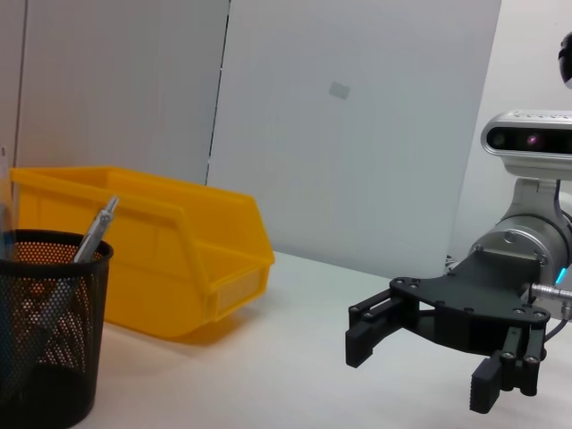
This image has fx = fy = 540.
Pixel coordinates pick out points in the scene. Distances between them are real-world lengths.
The spot at pixel (14, 298) lies at a distance from the spot at pixel (21, 206) of about 22.6 centimetres.
Between the spot at pixel (21, 206) and the spot at pixel (499, 212), the lens is nearest to the spot at pixel (21, 206).
Of the spot at pixel (71, 402) and the spot at pixel (283, 33), the one farther from the camera is the spot at pixel (283, 33).
The distance separating the spot at pixel (71, 402) and the spot at pixel (121, 185) is roughly 31.9 centimetres.
From the lens, the spot at pixel (121, 185) is about 61.1 centimetres away.
